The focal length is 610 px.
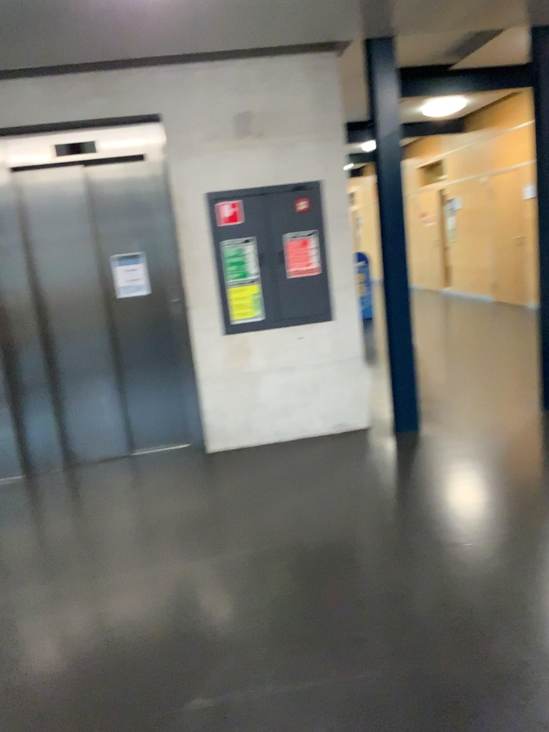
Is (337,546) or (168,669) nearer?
(168,669)

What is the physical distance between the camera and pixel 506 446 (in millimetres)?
3713

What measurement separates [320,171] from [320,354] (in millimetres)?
1254

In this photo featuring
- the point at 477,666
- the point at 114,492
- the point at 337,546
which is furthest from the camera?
the point at 114,492

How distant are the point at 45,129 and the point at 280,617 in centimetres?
331

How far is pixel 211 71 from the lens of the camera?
3.91 metres

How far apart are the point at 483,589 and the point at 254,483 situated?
63.5 inches

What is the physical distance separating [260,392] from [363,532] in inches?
63.8

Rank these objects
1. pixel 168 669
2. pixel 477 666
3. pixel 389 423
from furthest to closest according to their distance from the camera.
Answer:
pixel 389 423, pixel 168 669, pixel 477 666

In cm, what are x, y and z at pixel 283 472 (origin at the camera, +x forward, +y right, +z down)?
(380, 6, 71)

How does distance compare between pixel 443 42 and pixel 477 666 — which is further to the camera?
pixel 443 42

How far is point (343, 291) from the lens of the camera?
428 cm

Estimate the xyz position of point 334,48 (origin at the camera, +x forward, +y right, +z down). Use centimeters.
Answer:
(394, 39, -199)

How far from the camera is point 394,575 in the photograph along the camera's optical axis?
2.54m

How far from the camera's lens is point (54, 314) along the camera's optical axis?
427 centimetres

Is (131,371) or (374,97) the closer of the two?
(374,97)

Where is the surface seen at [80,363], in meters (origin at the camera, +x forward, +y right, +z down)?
(4.37, -1.38, 0.04)

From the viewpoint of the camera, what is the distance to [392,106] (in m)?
3.91

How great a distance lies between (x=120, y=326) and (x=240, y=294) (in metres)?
0.92

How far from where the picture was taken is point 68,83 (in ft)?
12.6

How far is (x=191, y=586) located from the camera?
2646 millimetres

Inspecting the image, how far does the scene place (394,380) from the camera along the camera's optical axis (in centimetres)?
424

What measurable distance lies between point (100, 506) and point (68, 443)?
1.01m
